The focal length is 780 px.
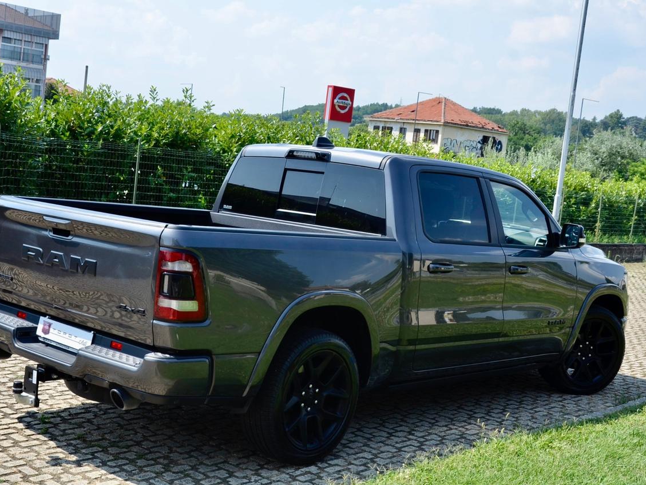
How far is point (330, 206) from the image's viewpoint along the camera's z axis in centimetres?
544

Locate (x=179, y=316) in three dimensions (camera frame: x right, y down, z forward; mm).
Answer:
(-724, 375, 3917)

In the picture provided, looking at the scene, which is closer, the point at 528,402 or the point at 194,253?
the point at 194,253

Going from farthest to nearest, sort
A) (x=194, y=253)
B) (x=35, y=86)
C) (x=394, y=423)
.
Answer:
(x=35, y=86) → (x=394, y=423) → (x=194, y=253)

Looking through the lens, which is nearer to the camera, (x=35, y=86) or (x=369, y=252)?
(x=369, y=252)

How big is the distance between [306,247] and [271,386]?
81cm

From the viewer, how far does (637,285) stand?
664 inches

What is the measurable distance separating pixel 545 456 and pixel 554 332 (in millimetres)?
1810

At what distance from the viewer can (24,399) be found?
14.6ft

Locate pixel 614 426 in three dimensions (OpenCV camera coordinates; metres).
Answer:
(2.17, 1.37, 5.81)

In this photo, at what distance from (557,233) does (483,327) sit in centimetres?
123

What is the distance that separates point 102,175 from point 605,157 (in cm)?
6665

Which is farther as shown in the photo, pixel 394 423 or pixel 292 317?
pixel 394 423

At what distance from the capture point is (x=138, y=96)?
13.0m

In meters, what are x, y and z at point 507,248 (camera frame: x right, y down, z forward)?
(1.42, 0.05, 6.01)

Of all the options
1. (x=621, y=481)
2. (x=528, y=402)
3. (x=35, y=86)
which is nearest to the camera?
(x=621, y=481)

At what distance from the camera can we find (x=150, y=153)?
40.7ft

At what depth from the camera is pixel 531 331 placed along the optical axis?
6.33 meters

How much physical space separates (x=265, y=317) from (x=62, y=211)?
1.31m

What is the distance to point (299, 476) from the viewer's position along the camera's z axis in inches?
178

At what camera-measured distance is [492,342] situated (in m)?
5.98

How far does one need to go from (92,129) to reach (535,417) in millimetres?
8462

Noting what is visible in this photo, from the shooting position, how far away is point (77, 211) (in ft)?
14.4
